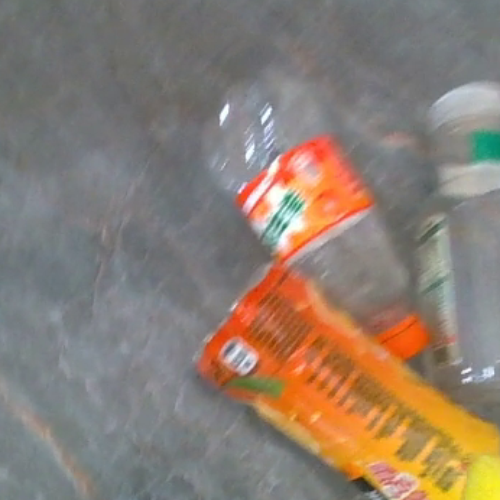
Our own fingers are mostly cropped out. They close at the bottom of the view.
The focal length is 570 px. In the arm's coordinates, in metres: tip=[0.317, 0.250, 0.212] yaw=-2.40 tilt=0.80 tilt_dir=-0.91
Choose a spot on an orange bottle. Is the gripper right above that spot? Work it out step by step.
Orange bottle: pixel (346, 414)
Where the gripper would land: (175, 476)
Error right in the image ≈ 0.068 m
Error up in the image ≈ 0.023 m
Image right, in the arm's axes = (cos(yaw), sin(yaw)) = (cos(-2.40), sin(-2.40)) = (-0.737, -0.675)
Image up, in the arm's axes = (-sin(yaw), cos(yaw)) = (0.675, -0.737)
Move = error right × image right + error up × image up = 0.068 × (-0.737, -0.675) + 0.023 × (0.675, -0.737) = (-0.035, -0.063) m
New position = tip + move = (0.317, 0.250) + (-0.035, -0.063) = (0.282, 0.187) m
Distance to move = √((-0.035)² + (-0.063)²) = 0.072 m
Lined up (within 0.02 m)? 0.072 ≥ 0.02, so no
